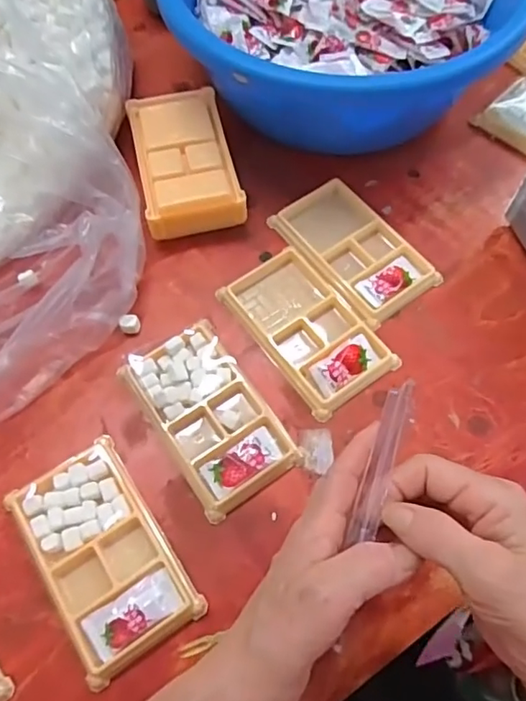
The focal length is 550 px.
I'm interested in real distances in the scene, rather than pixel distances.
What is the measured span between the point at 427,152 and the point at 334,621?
0.44m

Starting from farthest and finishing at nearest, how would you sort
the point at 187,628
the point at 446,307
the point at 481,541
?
the point at 446,307 > the point at 187,628 > the point at 481,541

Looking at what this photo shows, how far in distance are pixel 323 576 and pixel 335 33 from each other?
44.8cm

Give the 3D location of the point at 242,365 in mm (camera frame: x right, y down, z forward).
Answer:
(-16, 12, 434)

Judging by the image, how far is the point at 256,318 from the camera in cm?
45.2

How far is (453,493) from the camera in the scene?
271 millimetres

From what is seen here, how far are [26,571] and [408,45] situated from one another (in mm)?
528

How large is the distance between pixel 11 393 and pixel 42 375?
0.101 ft

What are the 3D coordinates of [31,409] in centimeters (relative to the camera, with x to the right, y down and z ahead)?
(-17.6, 4.5, 41.9)

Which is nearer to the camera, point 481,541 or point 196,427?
point 481,541

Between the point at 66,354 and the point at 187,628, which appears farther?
the point at 66,354

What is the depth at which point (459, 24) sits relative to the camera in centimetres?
49.4

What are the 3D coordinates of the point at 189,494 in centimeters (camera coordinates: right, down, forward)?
(-5.2, 10.2, 39.0)

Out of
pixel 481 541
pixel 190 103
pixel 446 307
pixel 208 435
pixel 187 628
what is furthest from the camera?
pixel 190 103

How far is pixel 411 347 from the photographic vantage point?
17.22 inches

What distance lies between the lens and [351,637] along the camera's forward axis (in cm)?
34.8

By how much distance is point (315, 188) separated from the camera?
19.91 inches

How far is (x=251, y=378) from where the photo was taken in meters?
0.43

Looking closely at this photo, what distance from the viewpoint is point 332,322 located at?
452 mm

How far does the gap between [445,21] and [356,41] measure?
3.21 inches

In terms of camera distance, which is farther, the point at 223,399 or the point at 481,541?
the point at 223,399

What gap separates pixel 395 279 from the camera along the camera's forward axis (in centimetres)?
45.5

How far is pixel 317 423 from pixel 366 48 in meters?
0.34
